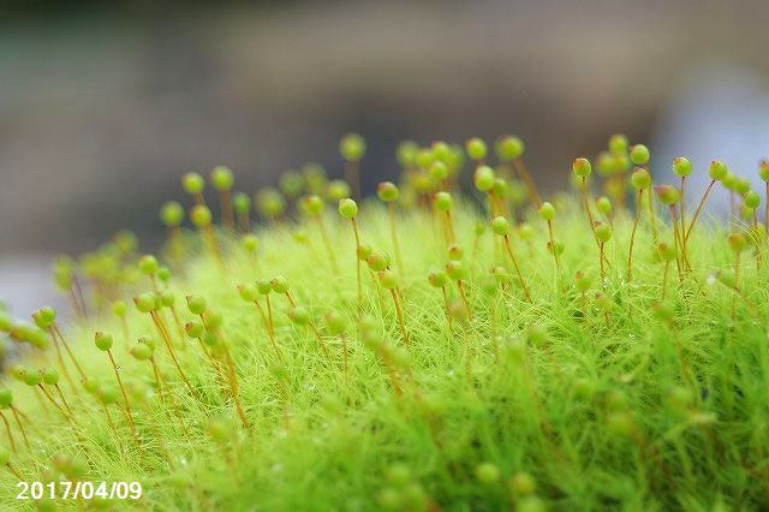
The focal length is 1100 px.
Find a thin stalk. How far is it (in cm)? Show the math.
Location: (633, 236)
Edge pixels: (627, 281), (639, 189)
Apparent span = sqrt((639 - 627)^2 + (281 - 189)^2) = 93 px
Actual span ≈ 1.1 cm
Depth = focal length * actual span / apparent span = 1100 * 1.1 / 93 = 13.0 cm
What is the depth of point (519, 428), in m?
0.12
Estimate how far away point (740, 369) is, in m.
0.12
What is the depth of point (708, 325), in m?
0.12
